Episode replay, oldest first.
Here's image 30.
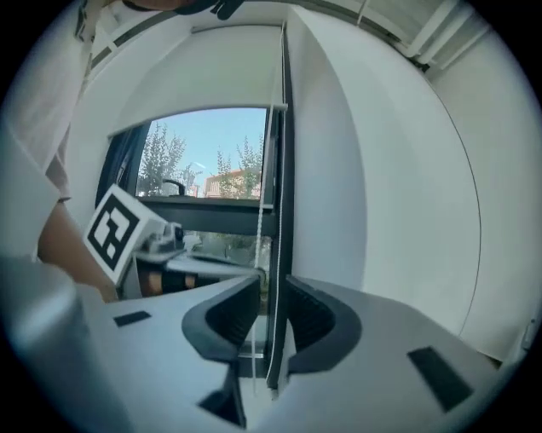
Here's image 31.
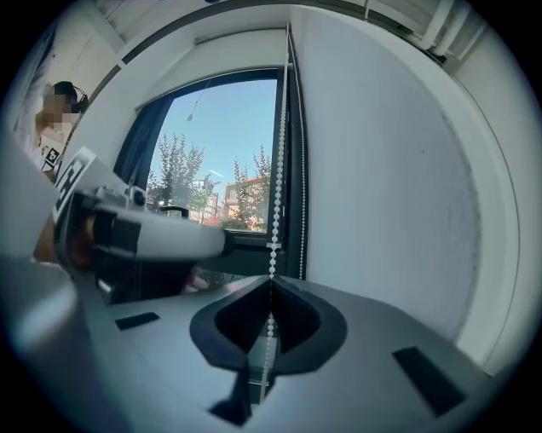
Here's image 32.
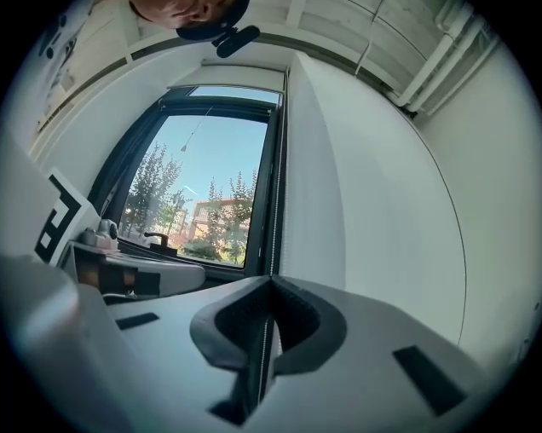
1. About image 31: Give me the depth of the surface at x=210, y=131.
40.4 centimeters
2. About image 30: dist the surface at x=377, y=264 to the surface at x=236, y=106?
47.3 centimeters
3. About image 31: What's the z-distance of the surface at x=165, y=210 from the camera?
33.2 centimeters
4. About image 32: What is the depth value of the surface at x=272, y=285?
9.6 centimeters
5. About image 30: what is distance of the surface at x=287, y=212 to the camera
30.6 centimeters
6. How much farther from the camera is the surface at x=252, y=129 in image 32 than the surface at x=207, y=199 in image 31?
12.0 centimeters
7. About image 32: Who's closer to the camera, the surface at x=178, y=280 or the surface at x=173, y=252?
the surface at x=178, y=280
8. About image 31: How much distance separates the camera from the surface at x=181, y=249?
7.3 centimeters
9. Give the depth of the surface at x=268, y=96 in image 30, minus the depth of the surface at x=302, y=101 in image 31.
4.4 centimeters
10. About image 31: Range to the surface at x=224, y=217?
39.8 centimeters
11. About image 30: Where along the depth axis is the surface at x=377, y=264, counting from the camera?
7.9 centimeters
